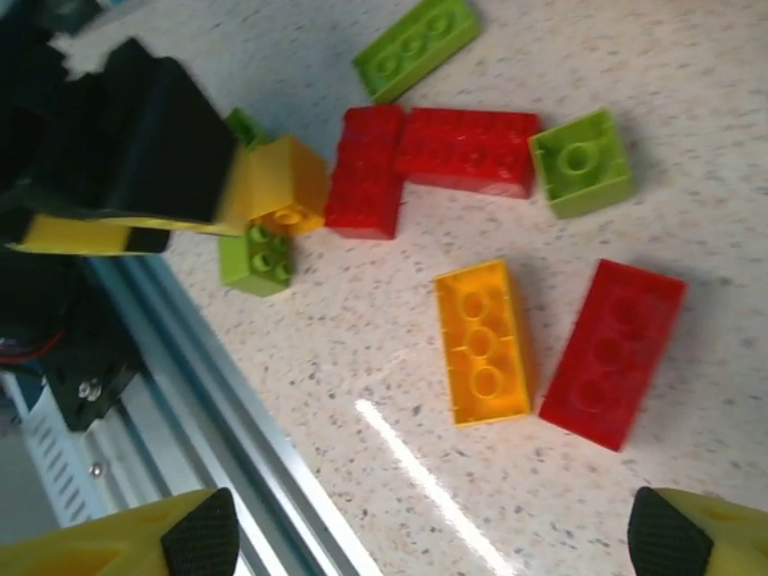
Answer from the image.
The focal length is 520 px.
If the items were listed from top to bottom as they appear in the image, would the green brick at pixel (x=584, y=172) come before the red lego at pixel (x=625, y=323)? Yes
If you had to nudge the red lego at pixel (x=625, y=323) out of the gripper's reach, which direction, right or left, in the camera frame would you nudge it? Right
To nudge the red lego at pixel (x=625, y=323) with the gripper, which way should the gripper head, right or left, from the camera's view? Right
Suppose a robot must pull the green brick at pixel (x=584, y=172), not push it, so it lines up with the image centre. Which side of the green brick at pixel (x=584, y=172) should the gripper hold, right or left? Left
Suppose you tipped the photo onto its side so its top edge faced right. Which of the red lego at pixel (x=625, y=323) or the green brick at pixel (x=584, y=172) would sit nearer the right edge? The green brick
